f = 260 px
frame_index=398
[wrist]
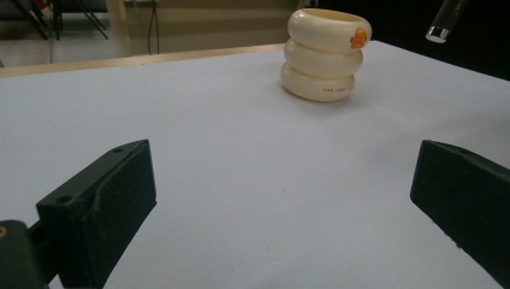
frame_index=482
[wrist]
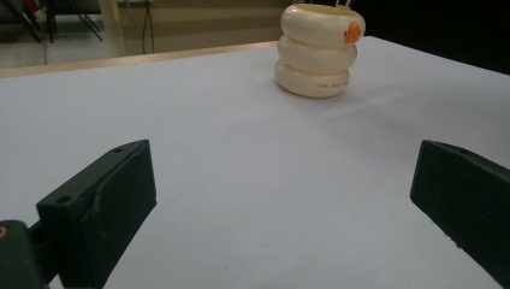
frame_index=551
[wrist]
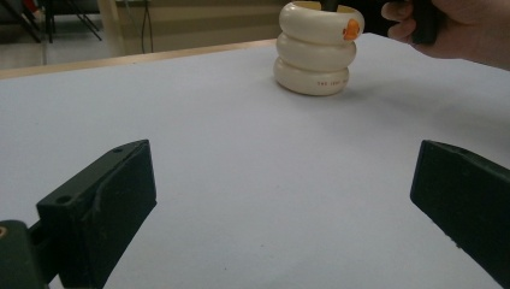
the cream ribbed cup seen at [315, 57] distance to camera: 30.2 cm
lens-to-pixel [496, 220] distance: 6.5 cm
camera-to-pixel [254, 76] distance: 37.5 cm
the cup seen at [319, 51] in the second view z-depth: 30.1 cm
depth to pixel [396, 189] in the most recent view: 20.6 cm
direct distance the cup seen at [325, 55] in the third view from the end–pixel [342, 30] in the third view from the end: 3.1 cm
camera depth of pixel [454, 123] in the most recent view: 30.2 cm
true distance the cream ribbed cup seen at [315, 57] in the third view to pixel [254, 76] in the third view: 10.2 cm
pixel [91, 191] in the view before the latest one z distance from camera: 6.2 cm
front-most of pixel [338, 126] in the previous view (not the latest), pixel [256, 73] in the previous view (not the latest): pixel [338, 126] in the previous view (not the latest)
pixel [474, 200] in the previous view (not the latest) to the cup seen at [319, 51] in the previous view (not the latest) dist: 26.2 cm
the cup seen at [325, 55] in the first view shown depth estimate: 30.4 cm
